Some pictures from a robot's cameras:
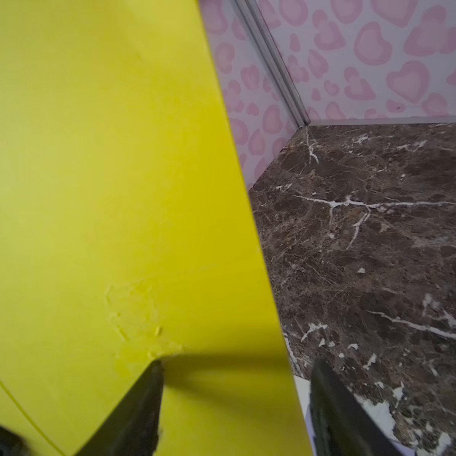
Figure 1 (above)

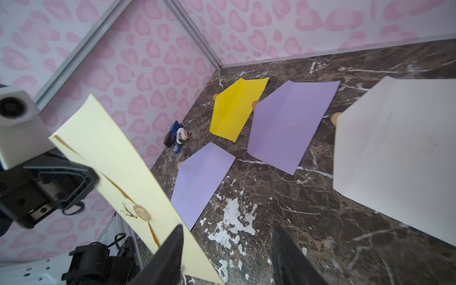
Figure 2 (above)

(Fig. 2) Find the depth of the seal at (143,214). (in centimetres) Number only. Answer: 16.3
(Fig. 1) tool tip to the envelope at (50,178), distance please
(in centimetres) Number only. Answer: 8.4
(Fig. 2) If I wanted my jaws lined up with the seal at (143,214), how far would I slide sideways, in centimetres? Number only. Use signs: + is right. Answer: -8.6
